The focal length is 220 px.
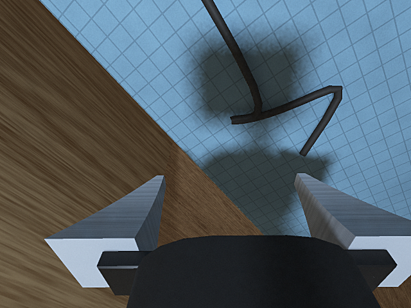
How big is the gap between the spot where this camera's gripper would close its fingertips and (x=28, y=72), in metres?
0.611

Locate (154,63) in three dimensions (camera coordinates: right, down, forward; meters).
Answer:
(-0.034, -0.061, 0.144)

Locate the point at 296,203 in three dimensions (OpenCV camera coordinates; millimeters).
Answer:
(91, 50, 215)

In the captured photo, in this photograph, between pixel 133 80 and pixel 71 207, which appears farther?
pixel 71 207

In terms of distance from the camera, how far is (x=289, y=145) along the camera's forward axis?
0.178 m

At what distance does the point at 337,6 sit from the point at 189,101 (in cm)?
10.5

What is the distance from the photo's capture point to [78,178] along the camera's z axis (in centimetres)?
47.2

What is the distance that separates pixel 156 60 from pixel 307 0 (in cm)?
9.7

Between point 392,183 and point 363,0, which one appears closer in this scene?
point 363,0

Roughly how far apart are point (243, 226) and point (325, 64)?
5.299ft

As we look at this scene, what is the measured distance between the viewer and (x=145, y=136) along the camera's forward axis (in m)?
0.782

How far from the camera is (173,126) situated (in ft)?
0.559

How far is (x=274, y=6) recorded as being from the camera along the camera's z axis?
12.6 centimetres

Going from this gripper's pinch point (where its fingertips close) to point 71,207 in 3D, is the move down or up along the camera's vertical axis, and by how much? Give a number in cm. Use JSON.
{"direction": "down", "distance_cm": 9.2}

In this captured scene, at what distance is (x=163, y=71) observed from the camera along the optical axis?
147 millimetres

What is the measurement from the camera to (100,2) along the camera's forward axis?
126mm

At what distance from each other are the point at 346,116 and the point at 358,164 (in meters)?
0.052

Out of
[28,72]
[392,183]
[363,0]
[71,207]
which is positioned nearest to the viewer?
[363,0]

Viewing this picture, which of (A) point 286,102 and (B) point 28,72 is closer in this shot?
(A) point 286,102

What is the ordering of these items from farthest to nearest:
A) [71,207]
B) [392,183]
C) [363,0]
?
[71,207], [392,183], [363,0]

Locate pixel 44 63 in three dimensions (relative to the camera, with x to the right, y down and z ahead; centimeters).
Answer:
(-41.8, -23.3, 55.8)

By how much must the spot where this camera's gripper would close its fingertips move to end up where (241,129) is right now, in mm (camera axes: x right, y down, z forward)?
(15, -33, 52)

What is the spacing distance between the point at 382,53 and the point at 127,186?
0.569 meters

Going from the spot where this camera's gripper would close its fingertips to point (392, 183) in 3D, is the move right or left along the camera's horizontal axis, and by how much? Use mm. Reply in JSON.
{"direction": "right", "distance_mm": 159}

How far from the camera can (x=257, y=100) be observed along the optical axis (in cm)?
15.1

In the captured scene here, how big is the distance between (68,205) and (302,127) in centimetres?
44.5

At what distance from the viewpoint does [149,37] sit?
0.136 meters
